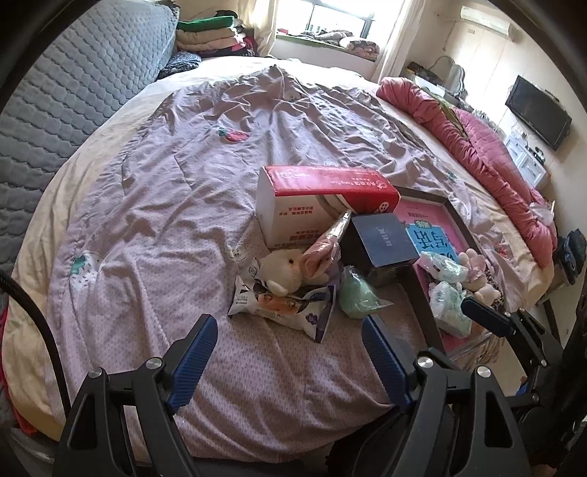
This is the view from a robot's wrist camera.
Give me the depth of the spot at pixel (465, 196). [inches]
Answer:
Somewhere near 18.9 inches.
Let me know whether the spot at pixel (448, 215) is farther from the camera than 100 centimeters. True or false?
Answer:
false
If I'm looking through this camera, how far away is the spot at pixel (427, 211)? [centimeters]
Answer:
Its depth is about 40.0 centimeters.
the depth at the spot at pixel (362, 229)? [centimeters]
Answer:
Maybe 25.5 centimeters.
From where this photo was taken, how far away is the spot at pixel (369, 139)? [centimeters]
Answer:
It's 55.2 centimeters away.
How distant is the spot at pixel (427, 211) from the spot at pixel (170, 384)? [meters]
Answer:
I'd say 0.490 meters.
